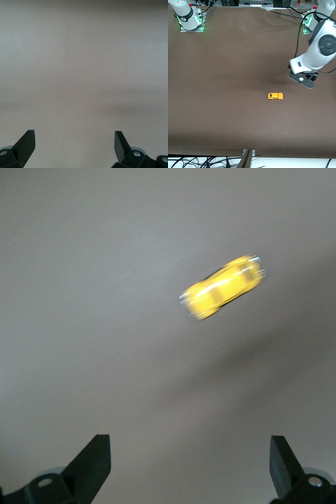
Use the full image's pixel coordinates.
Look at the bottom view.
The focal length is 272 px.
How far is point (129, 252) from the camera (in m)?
0.37
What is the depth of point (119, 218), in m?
0.36
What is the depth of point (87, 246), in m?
0.37
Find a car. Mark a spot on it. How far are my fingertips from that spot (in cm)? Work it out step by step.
Where the fingertips would meet: at (191, 441), depth ≈ 16.4 cm
Car: at (223, 288), depth ≈ 36.5 cm
Ahead = object depth − fingertip depth = 36.5 − 16.4 = 20.1 cm
Right of the fingertips ≈ 2.9 cm
Down from the fingertips ≈ -13.1 cm
Straight-line distance = √(ahead² + right² + down²) = √(20.1² + 2.9² + (-13.1)²) = 24.2 cm
